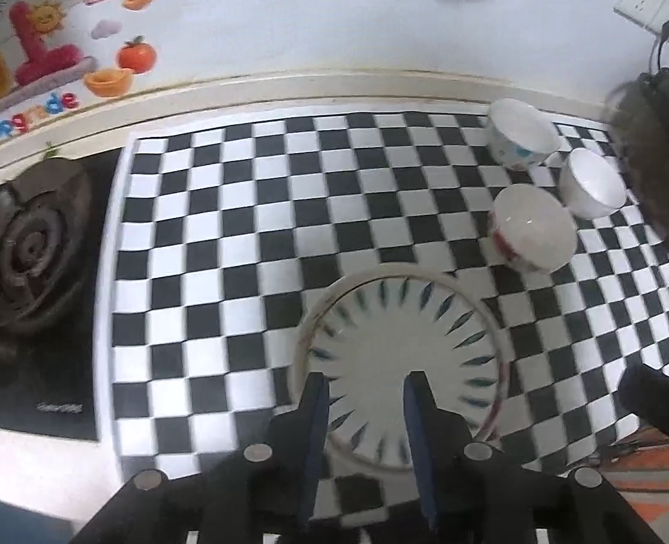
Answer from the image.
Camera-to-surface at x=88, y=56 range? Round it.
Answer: Close to 40 cm.
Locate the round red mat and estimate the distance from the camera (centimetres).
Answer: I don't see the round red mat anywhere in the frame.
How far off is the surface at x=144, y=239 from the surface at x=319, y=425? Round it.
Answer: Approximately 42 cm.
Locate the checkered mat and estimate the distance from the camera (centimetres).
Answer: x=240, y=238, 43 cm
